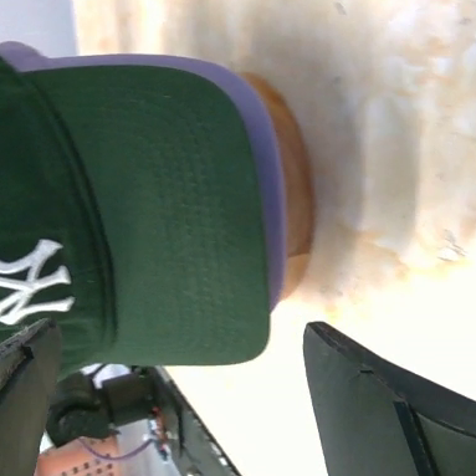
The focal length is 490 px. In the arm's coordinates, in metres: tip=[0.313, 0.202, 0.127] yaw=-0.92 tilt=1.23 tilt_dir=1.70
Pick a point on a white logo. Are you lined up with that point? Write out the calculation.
White logo: at (24, 295)
Spot straight below the gripper: (450, 271)
Error right in the image ~ -0.077 m
Error up in the image ~ -0.017 m
Image right, in the arm's axes = (cos(yaw), sin(yaw)) = (cos(-0.92), sin(-0.92)) = (0.606, -0.796)
Image up, in the arm's axes = (-sin(yaw), cos(yaw)) = (0.796, 0.606)
Move = error right * image right + error up * image up = -0.077 * (0.606, -0.796) + (-0.017) * (0.796, 0.606) = (-0.060, 0.051) m
Goal = tip + move = (0.313, 0.202) + (-0.060, 0.051) = (0.253, 0.253) m
Distance to move = sqrt((-0.060)**2 + 0.051**2) = 0.079 m
Lined up (within 0.02 m)? 0.079 >= 0.02, so no
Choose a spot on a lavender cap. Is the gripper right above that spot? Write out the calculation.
Lavender cap: at (261, 168)
Spot straight below the gripper: (450, 271)
Error right in the image ~ -0.046 m
Error up in the image ~ 0.036 m
Image right, in the arm's axes = (cos(yaw), sin(yaw)) = (cos(-0.92), sin(-0.92)) = (0.606, -0.796)
Image up, in the arm's axes = (-sin(yaw), cos(yaw)) = (0.796, 0.606)
Move = error right * image right + error up * image up = -0.046 * (0.606, -0.796) + 0.036 * (0.796, 0.606) = (0.001, 0.058) m
Goal = tip + move = (0.313, 0.202) + (0.001, 0.058) = (0.314, 0.260) m
Distance to move = sqrt(0.001**2 + 0.058**2) = 0.058 m
Lined up (within 0.02 m)? 0.058 >= 0.02, so no
